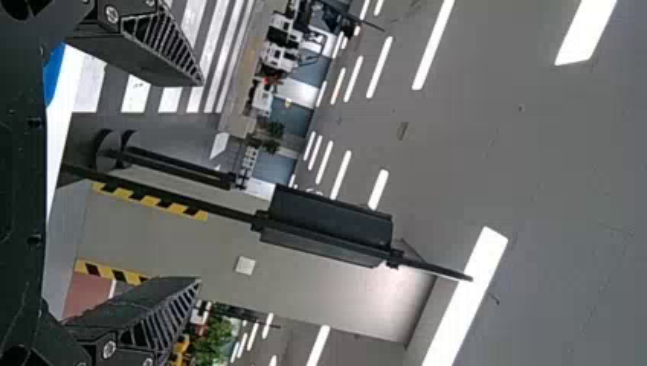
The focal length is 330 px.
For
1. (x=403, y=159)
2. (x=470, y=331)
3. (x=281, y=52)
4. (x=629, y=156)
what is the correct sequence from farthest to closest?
(x=281, y=52) → (x=403, y=159) → (x=470, y=331) → (x=629, y=156)

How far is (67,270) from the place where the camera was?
2.206 metres

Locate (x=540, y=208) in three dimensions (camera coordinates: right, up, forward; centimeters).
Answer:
(129.6, -16.2, 196.1)

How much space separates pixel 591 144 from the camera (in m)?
1.775

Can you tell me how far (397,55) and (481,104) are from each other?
2.953 m

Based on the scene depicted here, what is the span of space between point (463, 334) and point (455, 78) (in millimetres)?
2446

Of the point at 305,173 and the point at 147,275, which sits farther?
the point at 305,173

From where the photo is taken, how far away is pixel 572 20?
7.069 ft

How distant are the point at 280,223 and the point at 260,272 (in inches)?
37.67

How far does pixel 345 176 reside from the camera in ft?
20.843

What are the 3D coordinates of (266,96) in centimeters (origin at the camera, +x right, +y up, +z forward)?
(-144.6, 210.7, 822.2)

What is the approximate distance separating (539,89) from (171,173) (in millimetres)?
2615

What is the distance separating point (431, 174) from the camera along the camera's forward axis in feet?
10.895

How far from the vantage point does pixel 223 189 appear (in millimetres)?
2375

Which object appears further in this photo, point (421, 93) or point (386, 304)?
point (421, 93)

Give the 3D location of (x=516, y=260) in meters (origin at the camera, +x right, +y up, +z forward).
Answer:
(1.179, -0.485, 2.013)

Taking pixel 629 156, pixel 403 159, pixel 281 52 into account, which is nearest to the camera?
pixel 629 156

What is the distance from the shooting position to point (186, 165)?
254.4cm

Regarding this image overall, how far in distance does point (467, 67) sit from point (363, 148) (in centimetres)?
267.6

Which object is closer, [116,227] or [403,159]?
[116,227]

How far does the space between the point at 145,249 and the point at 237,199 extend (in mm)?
720

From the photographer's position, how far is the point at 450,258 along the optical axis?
263.7cm

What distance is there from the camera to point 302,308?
2569 mm
